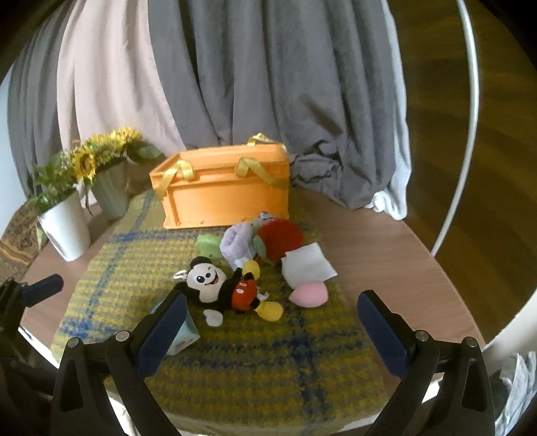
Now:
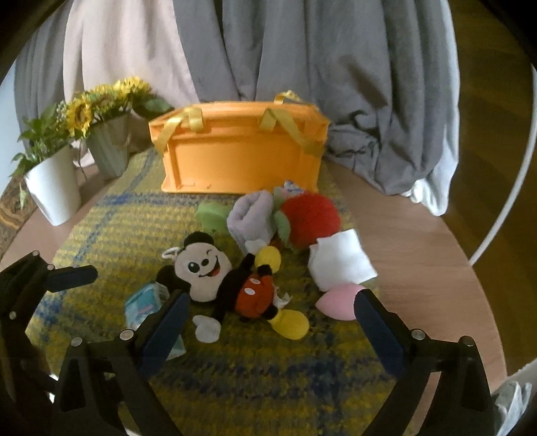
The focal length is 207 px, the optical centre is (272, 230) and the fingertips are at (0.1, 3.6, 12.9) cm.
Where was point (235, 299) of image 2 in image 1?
[231, 297]
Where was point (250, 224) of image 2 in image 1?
[237, 248]
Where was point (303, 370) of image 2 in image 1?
[284, 343]
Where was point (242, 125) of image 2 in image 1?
[223, 172]
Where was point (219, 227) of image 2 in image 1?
[214, 252]
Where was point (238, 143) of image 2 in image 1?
[221, 186]
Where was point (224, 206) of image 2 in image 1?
[216, 236]
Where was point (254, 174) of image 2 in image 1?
[237, 209]
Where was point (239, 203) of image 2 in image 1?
[227, 233]
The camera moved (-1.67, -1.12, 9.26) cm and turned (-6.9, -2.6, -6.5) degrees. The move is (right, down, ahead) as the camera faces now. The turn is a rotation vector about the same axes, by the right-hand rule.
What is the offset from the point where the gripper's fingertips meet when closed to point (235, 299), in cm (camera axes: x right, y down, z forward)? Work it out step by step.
Match in image 1: (231, 297)
Lens distortion: small
With the camera's turn undone = (231, 297) rotated by (6.9, 2.6, 6.5) degrees = (236, 266)
Shift in y = 266 - 299 = -33 px
Pixels from centre = 266 - 230 = 36 px
Depth = (focal length * move down - pixels from centre * move ahead) / shift = (207 * (-1.12) - 36 * 9.26) / (-33) = (-231.84 - 333.36) / (-33) = -565.2 / (-33) = 17.1 cm
Right of the camera ~ -3.2 cm
Down from the camera ~ 5.9 cm
From the fingertips = (right, down, depth) - fingertips = (-3.2, 5.9, 17.1) - (0.1, 3.6, 12.9) = (-3.3, 2.3, 4.2) cm
Would the fingertips close on that exact spot? no
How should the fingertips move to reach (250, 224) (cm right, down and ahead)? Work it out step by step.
Match in image 1: (237, 248)
Lens distortion: small
With the camera's turn undone = (237, 248) rotated by (6.9, 2.6, 6.5) degrees = (246, 220)
Shift in x = 246 - 250 = -4 px, too small to triangulate
Estimated depth ~ 22.9 cm
Right of the camera = (x - centre x) * depth / focal length = (250 - 272) * 22.9 / 207 = -2.4 cm
Down from the camera = (y - centre y) * depth / focal length = (224 - 230) * 22.9 / 207 = -0.7 cm
From the fingertips = (right, down, depth) - fingertips = (-2.4, -0.7, 22.9) - (0.1, 3.6, 12.9) = (-2.5, -4.3, 10.0) cm
Would the fingertips close on that exact spot? no
